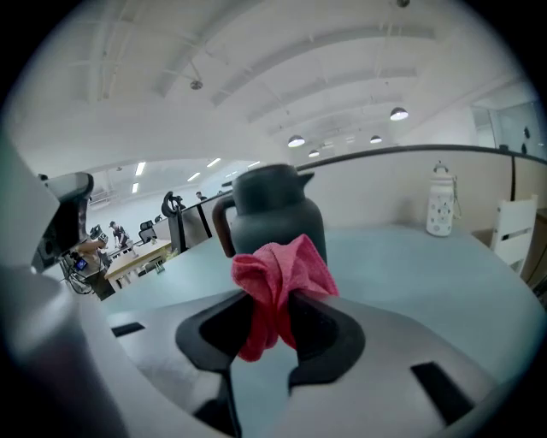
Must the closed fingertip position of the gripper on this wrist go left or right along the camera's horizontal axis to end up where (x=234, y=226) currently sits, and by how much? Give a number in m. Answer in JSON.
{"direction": "left", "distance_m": 0.041}

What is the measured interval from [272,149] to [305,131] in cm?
171.1

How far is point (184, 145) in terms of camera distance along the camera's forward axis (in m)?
2.183

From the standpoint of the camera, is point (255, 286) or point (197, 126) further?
point (197, 126)

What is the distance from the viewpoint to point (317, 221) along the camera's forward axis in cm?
14.8

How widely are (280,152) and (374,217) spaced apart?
21.197 ft

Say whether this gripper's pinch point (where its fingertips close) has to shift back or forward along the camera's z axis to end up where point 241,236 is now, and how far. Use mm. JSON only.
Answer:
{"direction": "forward", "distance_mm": 38}

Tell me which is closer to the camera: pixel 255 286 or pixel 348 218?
pixel 255 286

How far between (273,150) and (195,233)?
18.121 ft

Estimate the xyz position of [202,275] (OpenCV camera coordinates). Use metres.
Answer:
(-0.239, 0.174, 0.389)

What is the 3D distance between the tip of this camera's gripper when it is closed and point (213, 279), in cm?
32.1

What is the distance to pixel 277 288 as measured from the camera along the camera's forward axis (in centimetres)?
8.8

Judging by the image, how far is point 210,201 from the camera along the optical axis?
0.775 metres

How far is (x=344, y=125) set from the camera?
14.631 feet

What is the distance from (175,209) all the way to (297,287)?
1.017m

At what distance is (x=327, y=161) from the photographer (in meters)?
0.409

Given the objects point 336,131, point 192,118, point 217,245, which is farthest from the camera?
point 336,131

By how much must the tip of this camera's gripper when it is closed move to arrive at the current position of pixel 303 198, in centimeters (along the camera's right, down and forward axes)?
(4.5, -8.3, 4.7)

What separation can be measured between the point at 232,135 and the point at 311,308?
4358 millimetres

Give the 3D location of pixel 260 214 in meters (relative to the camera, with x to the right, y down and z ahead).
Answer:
(-0.014, -0.010, 0.138)

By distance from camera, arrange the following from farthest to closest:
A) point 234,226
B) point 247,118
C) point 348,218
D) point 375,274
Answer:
point 247,118 → point 348,218 → point 375,274 → point 234,226

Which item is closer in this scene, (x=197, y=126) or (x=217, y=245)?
(x=217, y=245)

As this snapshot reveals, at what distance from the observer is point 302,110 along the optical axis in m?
3.595

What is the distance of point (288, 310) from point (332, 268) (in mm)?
230

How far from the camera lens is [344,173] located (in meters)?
0.395

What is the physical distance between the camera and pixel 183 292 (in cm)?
30.8

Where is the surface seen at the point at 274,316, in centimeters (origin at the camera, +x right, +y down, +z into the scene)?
(0.1, 6.9, 8.5)
